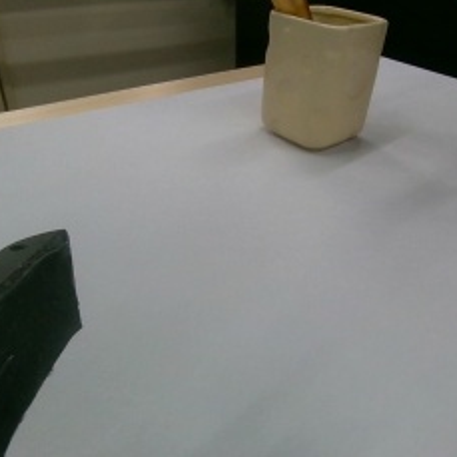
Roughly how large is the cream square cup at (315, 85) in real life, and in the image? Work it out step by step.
Actual size ≈ 13.7 cm
Edge pixels: (304, 145), (331, 6)
Apparent size = √((331 - 304)² + (145 - 6)²) = 142 px
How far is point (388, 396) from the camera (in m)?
0.19
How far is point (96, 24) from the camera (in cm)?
145.3
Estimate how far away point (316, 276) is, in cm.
25.6
